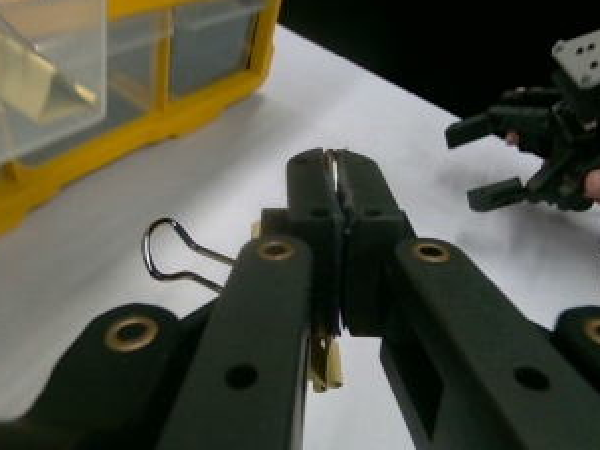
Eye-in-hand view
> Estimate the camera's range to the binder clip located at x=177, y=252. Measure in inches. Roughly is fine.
11in
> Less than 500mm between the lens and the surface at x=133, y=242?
yes
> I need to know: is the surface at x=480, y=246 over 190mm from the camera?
yes
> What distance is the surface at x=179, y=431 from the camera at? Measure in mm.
47mm
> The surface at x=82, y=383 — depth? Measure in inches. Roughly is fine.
2in
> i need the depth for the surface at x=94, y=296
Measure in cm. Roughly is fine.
24cm
